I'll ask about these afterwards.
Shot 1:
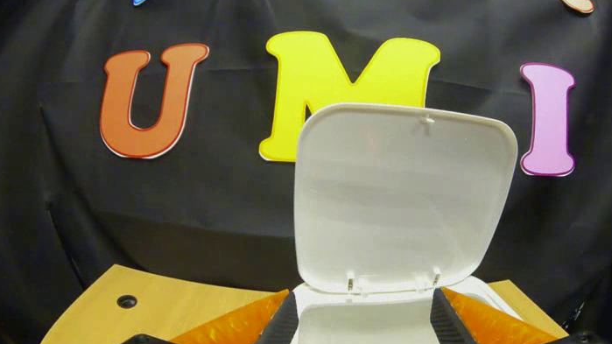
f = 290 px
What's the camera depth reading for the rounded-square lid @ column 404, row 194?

About 21.7 cm

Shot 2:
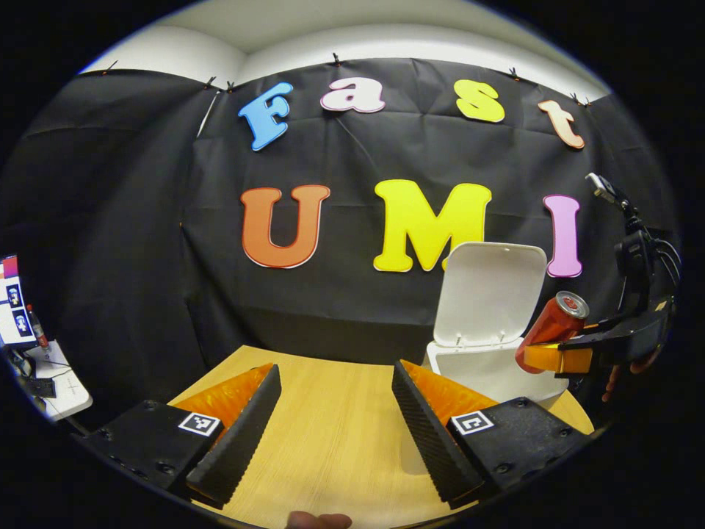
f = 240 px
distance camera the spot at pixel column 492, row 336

About 34.0 cm

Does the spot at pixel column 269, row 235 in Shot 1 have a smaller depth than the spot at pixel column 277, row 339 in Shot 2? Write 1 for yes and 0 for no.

1

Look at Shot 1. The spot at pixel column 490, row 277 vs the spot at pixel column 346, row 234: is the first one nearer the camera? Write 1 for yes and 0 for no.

0

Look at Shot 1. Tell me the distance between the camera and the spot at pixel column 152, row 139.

About 53.6 cm

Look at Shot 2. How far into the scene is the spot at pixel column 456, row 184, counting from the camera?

About 60.2 cm

